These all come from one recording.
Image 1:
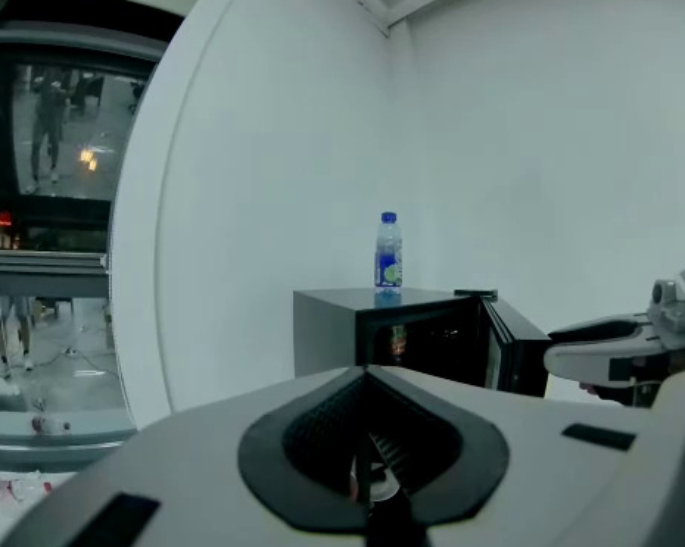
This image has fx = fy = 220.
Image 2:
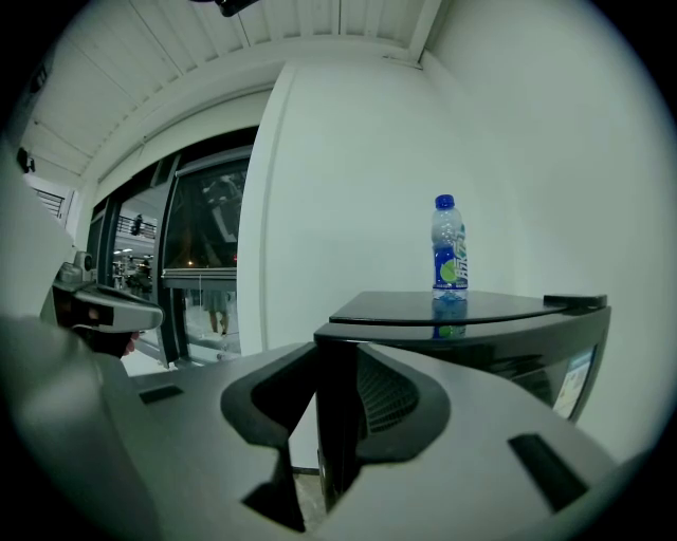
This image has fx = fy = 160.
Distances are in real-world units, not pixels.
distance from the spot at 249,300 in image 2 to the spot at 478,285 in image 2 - 0.86 m.
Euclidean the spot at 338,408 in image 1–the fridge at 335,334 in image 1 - 0.30 m.
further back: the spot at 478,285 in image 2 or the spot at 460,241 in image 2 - The spot at 478,285 in image 2.
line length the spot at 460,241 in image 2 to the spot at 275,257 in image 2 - 0.53 m.
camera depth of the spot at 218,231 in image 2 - 0.84 m.
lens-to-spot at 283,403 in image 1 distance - 0.09 m.
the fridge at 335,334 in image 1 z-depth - 0.39 m.
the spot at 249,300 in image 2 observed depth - 0.51 m.
